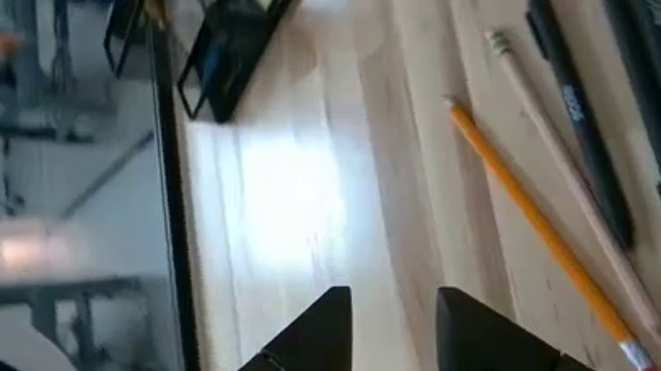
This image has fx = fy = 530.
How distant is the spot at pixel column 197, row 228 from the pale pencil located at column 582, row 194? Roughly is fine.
I get 44 centimetres.
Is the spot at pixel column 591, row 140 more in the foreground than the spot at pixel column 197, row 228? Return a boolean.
True
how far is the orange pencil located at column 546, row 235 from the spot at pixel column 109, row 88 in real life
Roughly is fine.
382 centimetres or so.
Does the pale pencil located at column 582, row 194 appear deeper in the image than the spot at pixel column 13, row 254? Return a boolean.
False
